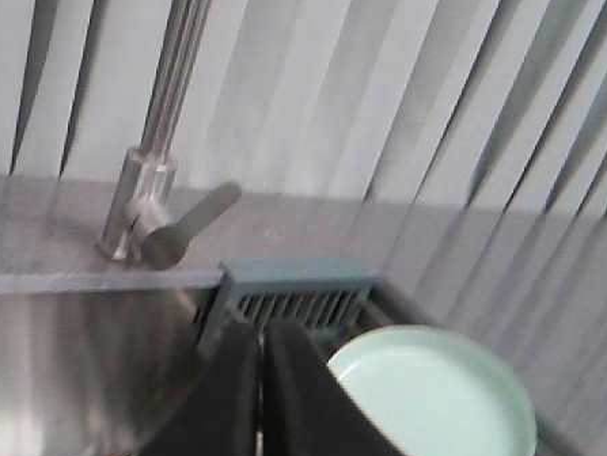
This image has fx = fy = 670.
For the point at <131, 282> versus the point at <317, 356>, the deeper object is the point at <131, 282>.
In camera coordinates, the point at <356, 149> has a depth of 89 cm.
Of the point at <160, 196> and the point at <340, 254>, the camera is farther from the point at <340, 254>.
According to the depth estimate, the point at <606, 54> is 110 cm from the camera.
